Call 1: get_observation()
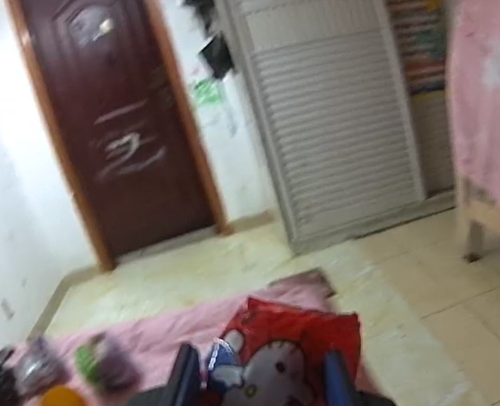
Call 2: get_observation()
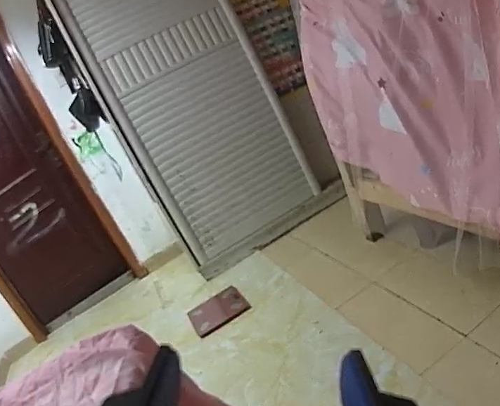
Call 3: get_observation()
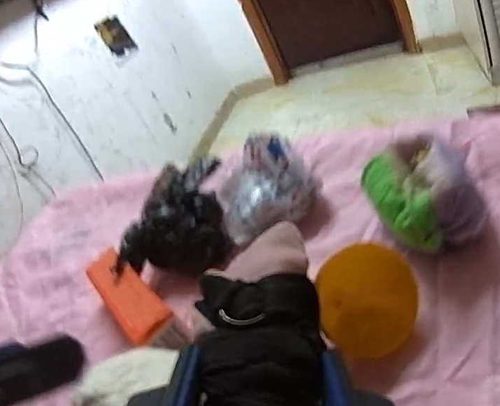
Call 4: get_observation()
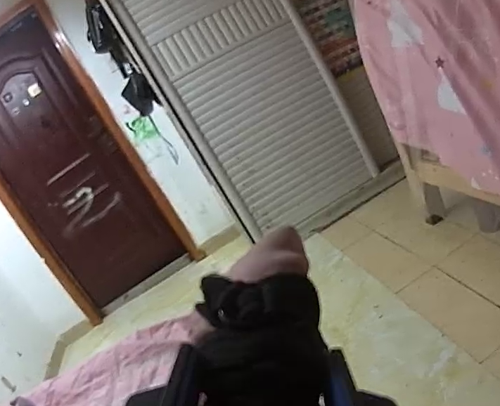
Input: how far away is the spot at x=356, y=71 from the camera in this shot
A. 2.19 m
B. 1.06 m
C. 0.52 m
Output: A.
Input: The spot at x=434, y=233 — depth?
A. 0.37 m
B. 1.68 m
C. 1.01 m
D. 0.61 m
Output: B.
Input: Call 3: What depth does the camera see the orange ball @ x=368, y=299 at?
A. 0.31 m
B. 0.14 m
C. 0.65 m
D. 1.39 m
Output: B.
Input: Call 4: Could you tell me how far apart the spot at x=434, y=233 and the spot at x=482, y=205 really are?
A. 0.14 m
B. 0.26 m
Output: B.
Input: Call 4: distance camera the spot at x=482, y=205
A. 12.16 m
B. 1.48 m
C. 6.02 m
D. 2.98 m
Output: B.
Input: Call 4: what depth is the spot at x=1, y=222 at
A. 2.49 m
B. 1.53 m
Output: A.
